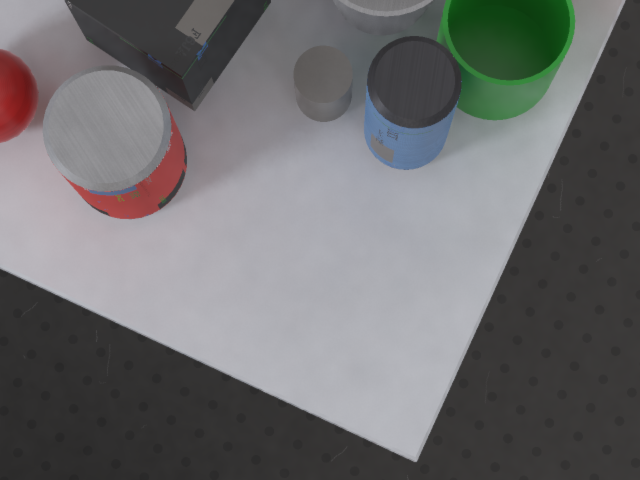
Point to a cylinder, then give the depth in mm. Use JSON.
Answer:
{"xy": [323, 83], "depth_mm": 1025}

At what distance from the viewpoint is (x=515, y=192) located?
1068 millimetres

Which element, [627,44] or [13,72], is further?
[627,44]

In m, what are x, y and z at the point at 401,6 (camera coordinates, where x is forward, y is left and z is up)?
(1.082, -0.052, 0.150)

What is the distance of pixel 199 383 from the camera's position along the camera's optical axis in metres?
1.772

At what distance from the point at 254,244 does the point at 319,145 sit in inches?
2.98

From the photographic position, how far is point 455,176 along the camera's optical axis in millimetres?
1070

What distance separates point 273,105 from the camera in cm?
107.7

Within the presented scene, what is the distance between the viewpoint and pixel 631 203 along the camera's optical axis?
5.889ft

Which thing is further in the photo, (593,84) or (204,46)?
(593,84)

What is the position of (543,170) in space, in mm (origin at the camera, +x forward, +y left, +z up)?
(1069, -142, 44)

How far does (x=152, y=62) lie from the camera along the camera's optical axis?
3.290ft

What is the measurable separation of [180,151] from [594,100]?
879mm

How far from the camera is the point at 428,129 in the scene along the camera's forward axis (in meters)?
0.951

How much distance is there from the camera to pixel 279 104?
3.535 feet

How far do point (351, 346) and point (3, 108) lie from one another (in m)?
0.260

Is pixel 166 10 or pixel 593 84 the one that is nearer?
pixel 166 10

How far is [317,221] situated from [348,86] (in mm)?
94
